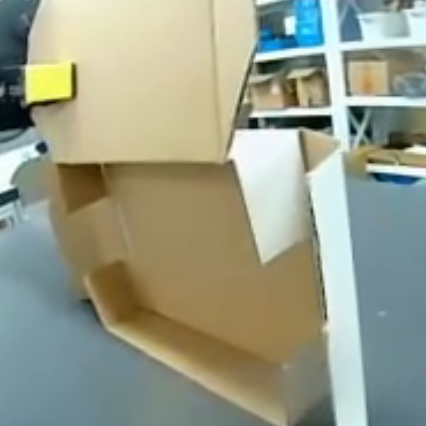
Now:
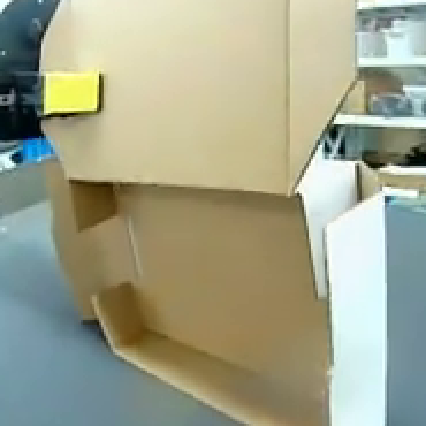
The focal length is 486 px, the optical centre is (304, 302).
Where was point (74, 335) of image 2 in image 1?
[71, 314]
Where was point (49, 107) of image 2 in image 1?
[30, 96]
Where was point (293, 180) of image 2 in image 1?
[224, 148]
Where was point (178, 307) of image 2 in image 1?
[166, 284]
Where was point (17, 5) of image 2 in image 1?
[5, 3]
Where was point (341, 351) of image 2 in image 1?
moved
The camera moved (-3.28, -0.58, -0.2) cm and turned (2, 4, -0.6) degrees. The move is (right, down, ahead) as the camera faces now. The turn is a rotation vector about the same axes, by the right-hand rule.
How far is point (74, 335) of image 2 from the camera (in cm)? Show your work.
In image 1: (71, 314)
Lens distortion: too large to triangulate
Depth: about 36.6 cm
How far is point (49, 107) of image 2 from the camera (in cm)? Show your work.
In image 1: (30, 96)
Lens distortion: too large to triangulate
Depth: about 23.3 cm
